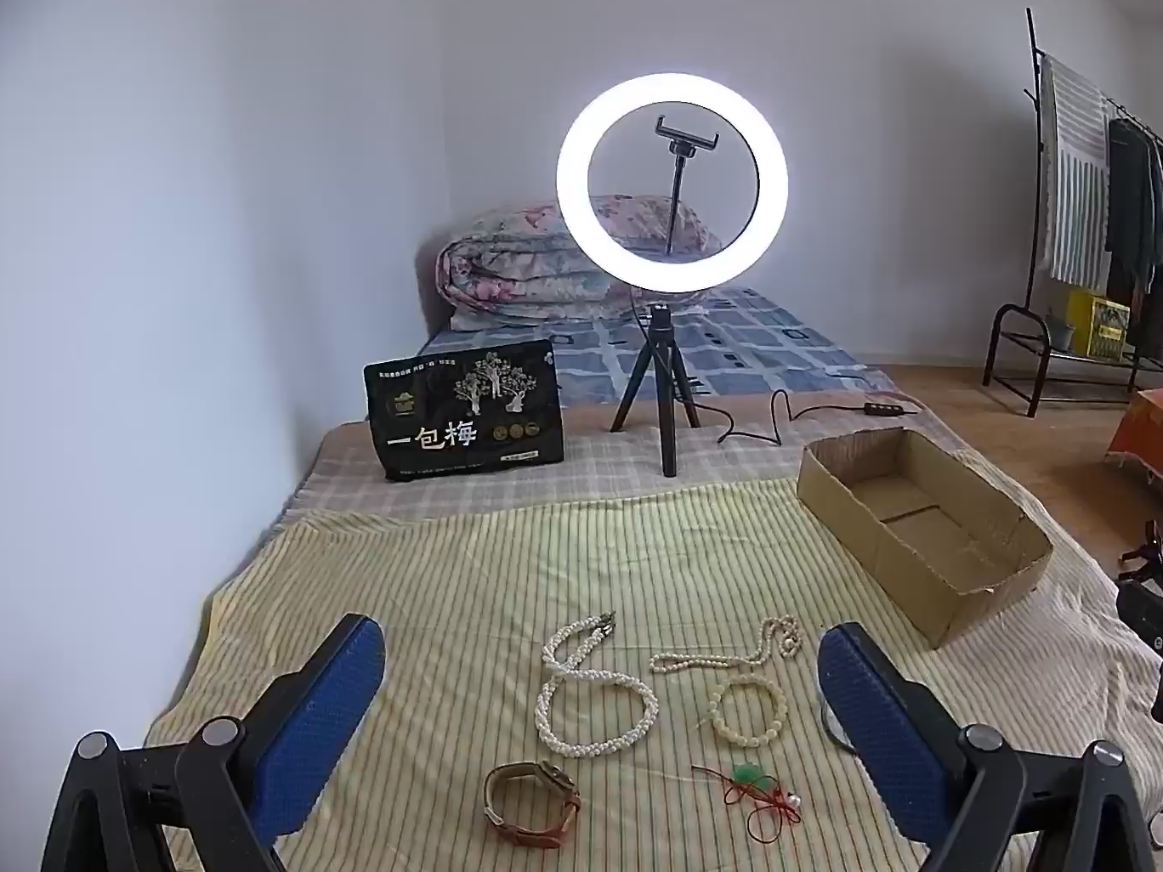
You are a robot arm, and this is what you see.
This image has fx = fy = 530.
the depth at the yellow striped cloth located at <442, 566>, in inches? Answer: 19.0 inches
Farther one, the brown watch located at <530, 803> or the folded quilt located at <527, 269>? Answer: The folded quilt
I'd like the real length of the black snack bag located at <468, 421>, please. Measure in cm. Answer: 23.9 centimetres
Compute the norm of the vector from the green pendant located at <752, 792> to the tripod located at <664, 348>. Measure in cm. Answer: 49.5 centimetres
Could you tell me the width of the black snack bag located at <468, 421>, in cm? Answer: 14.9 centimetres
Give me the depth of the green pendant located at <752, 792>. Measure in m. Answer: 0.279 metres
